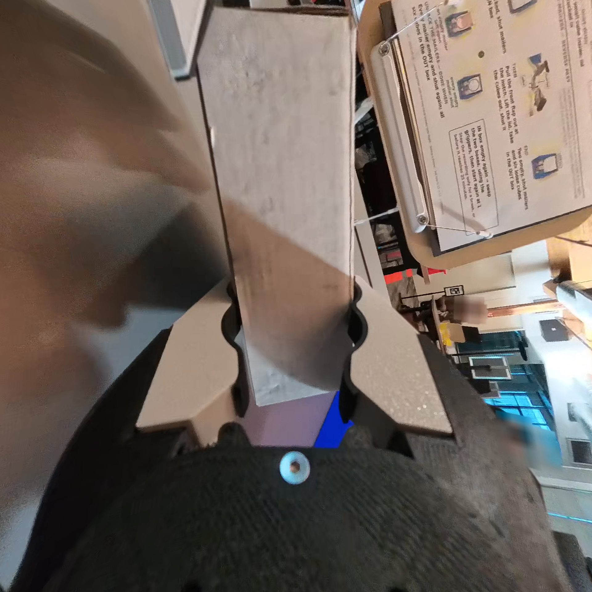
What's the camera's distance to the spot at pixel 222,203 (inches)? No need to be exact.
Approximately 4 in.
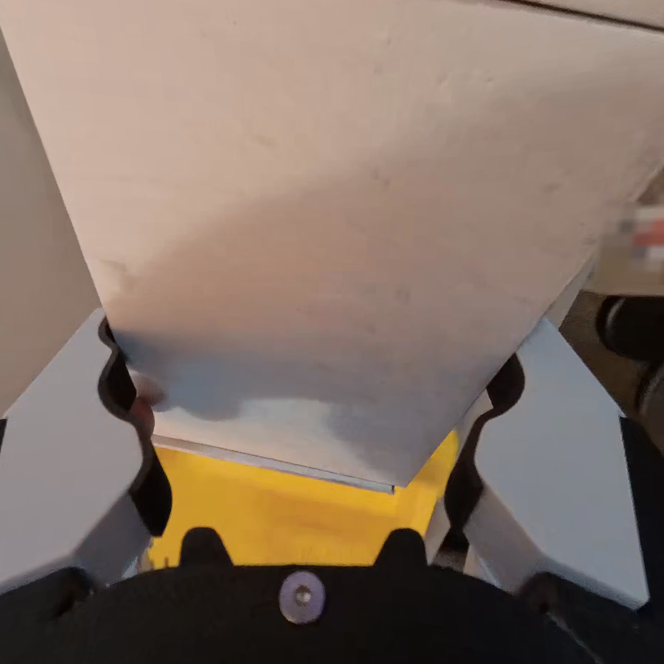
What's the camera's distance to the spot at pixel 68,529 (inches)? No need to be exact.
Approximately 2 in.
